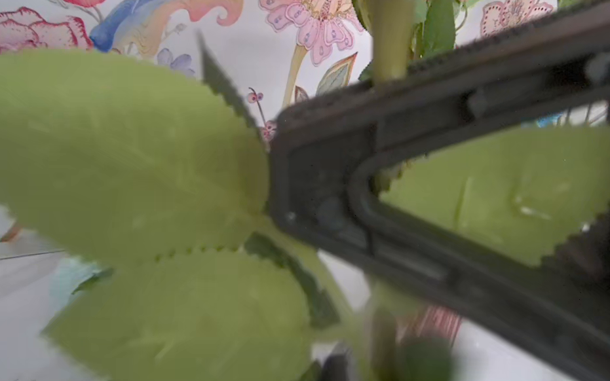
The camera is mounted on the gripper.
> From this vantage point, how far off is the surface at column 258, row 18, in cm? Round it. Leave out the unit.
47
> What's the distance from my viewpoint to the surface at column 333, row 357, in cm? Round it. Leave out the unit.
10
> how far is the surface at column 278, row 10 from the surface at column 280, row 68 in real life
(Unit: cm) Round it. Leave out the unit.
7
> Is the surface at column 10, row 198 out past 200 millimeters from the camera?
No.
